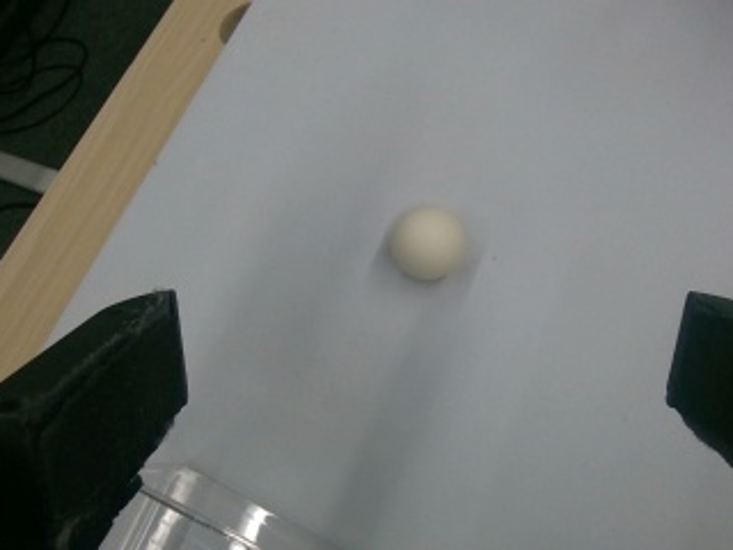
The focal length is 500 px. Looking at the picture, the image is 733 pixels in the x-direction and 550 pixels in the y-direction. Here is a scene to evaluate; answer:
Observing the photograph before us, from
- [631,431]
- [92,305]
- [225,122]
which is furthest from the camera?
[225,122]

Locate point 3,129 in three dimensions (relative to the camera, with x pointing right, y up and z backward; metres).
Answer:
(-1.049, 0.422, -1.464)

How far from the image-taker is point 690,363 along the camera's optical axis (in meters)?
0.081

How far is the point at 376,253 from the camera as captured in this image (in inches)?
11.79

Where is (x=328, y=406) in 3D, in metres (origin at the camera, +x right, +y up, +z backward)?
(-0.020, -0.072, -0.274)

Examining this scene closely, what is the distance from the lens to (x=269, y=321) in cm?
29.9

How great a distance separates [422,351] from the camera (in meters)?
0.274

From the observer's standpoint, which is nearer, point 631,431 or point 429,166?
point 631,431

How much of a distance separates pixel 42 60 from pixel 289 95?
5.211ft

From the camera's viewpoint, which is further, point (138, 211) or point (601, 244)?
point (138, 211)

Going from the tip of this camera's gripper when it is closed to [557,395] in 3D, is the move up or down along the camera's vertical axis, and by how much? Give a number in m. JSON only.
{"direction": "down", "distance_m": 0.054}

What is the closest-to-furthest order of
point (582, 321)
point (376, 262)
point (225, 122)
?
point (582, 321) < point (376, 262) < point (225, 122)

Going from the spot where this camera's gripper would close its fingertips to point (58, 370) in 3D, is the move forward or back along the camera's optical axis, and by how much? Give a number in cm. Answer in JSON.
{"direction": "back", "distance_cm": 5.0}

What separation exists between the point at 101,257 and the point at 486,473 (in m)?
0.280

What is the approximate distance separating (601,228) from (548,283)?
0.147ft

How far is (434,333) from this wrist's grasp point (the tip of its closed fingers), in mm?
166

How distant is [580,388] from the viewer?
0.251m

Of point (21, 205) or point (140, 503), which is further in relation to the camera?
point (21, 205)

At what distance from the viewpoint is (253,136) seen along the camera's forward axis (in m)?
0.349

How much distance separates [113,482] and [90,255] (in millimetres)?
341

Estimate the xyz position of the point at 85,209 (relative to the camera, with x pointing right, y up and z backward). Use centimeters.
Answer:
(-21.2, 5.0, -38.2)

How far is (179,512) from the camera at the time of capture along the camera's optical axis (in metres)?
0.270

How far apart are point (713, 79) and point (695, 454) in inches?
8.69

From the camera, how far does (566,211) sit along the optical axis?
0.931 ft

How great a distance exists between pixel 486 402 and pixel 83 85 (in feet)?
5.304

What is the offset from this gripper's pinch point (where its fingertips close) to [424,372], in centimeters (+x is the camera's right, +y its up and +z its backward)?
(1.9, -4.5, -15.7)

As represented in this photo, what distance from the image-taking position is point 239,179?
0.339 meters
